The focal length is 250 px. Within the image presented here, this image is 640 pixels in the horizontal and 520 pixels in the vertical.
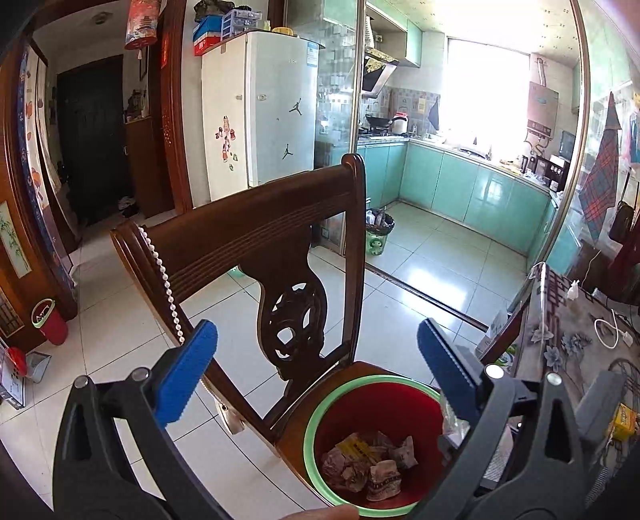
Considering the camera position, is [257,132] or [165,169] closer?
[257,132]

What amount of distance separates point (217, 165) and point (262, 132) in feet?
1.47

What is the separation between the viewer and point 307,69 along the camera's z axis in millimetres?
1101

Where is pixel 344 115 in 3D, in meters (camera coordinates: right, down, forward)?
(0.158, -0.840, 1.352)

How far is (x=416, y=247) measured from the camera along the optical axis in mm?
1971

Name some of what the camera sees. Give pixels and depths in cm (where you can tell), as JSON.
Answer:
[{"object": "white cable", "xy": [608, 332]}, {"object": "floral cover", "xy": [576, 344]}, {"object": "dark wooden chair", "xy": [256, 236], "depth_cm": 31.7}, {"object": "yellow box", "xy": [624, 420]}, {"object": "bead string", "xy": [165, 279]}]

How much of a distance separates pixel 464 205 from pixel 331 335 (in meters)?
2.04

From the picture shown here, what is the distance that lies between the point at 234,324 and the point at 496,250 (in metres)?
2.41

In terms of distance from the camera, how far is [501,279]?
5.335 ft

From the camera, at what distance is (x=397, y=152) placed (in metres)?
2.31

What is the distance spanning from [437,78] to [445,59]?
0.992ft

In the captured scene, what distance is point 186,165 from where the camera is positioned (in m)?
1.40

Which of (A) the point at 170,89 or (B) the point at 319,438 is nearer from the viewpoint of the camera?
(B) the point at 319,438

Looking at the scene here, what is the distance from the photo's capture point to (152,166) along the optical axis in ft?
6.72

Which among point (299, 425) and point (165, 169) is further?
point (165, 169)

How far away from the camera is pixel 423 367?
3.452 feet

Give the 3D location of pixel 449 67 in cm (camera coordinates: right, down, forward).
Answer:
(158.1, -223.0, 205.4)

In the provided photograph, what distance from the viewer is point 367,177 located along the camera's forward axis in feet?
6.89
